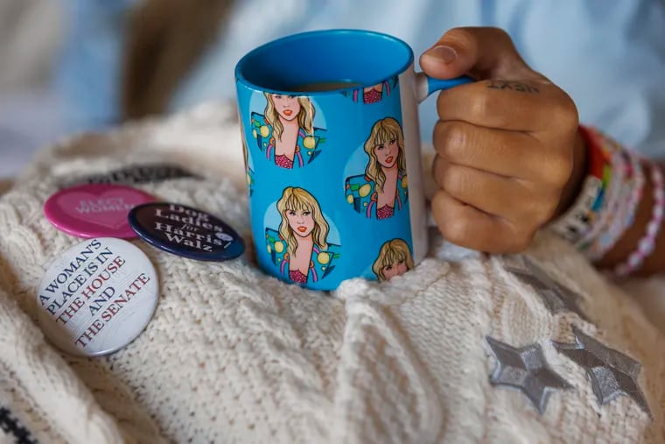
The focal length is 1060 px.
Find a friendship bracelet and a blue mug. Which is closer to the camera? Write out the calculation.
Friendship bracelet: pixel (586, 195), depth ≈ 57.1 cm
Blue mug: pixel (335, 156), depth ≈ 44.9 cm
Compare the depths: 44.9 < 57.1
Closer: blue mug
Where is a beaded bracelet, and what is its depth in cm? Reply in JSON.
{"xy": [607, 200], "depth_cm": 57.8}
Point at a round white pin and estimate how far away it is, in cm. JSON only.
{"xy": [97, 297], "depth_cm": 45.9}
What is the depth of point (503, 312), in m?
0.471
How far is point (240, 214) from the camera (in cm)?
52.7
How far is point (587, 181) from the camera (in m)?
0.572
